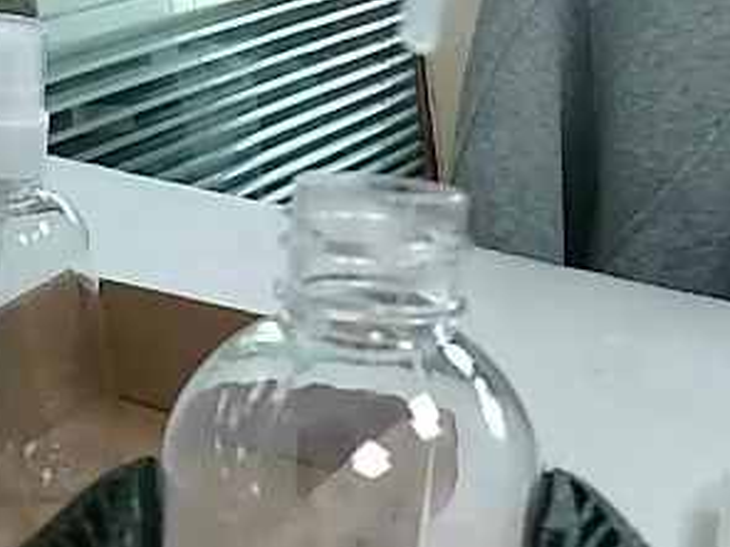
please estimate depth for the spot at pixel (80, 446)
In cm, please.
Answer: 38.1 centimeters, roughly.
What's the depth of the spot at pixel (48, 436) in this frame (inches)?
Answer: I'd say 14.8 inches.
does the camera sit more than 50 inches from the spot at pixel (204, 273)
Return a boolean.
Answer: False
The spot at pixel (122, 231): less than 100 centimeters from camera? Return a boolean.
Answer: True
